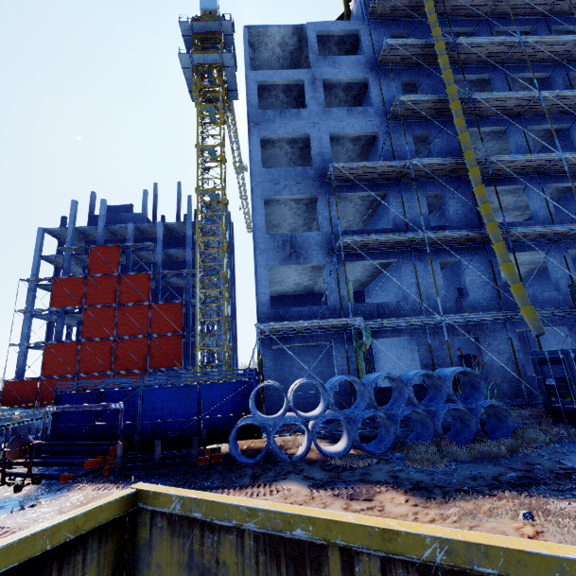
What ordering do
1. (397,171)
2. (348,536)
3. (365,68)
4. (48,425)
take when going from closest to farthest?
(348,536)
(397,171)
(365,68)
(48,425)

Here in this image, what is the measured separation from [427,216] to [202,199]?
22.5 meters

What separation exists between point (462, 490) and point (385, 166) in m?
14.2

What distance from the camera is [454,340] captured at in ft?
48.5

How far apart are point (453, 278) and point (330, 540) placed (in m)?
19.8

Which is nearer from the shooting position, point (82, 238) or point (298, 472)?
point (298, 472)

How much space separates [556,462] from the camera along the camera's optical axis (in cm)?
746

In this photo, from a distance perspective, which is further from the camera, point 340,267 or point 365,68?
point 365,68

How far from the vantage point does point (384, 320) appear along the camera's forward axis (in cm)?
1314

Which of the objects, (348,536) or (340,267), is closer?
(348,536)

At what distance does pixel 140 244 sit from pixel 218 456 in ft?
120

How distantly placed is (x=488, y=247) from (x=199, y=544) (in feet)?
60.6

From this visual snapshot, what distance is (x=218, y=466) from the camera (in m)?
8.73

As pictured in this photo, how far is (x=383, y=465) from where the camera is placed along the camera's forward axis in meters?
7.84

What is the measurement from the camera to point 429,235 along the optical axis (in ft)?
46.9

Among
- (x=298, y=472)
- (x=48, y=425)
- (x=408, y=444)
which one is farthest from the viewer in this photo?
(x=48, y=425)

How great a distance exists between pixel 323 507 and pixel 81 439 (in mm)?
9527

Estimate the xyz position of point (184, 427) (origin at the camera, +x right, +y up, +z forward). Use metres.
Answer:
(-3.51, -4.77, 10.18)

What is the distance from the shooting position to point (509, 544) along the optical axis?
1.38 m

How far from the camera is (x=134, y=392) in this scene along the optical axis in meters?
10.5

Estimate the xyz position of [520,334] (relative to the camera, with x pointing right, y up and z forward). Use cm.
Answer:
(1772, -355, 2327)

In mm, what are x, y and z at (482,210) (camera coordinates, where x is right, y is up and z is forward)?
(8879, 3527, 13989)

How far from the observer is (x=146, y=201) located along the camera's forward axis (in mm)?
46979
